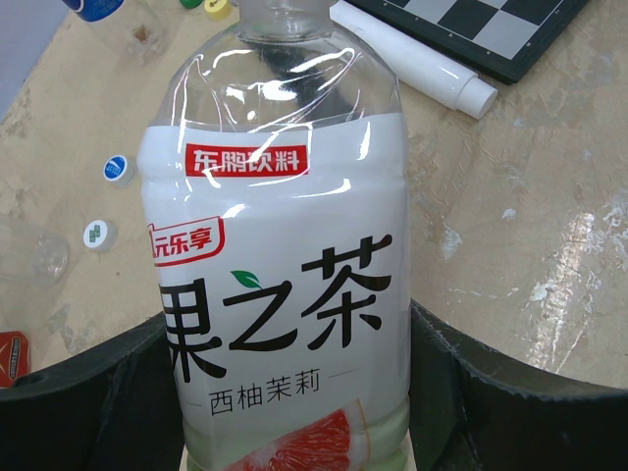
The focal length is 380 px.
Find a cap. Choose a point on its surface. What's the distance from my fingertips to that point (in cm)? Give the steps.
Where the fingertips would meet: pixel (299, 301), depth ≈ 14.8 cm
Cap: pixel (99, 235), depth ≈ 36.8 cm
Forward = object depth - fingertip depth = 36.8 - 14.8 = 22.0 cm
Right of the fingertips ≈ -20.6 cm
Down from the fingertips ≈ -2.7 cm
Total distance = √(forward² + right² + down²) = √(22.0² + (-20.6)² + (-2.7)²) = 30.3 cm
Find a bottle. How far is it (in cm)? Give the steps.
Pixel: (271, 161)
Opposite edges: (150, 237), (407, 234)
Size in the image = √((407 - 150)² + (237 - 234)²) = 257 px
Actual size ≈ 6.1 cm
Depth = focal length · actual size / size in the image = 380 · 6.1 / 257 = 9.0 cm
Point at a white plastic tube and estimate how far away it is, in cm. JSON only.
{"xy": [428, 71], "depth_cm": 30.2}
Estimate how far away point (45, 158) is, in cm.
43.8
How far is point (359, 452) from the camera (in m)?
0.103
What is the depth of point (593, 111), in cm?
28.6
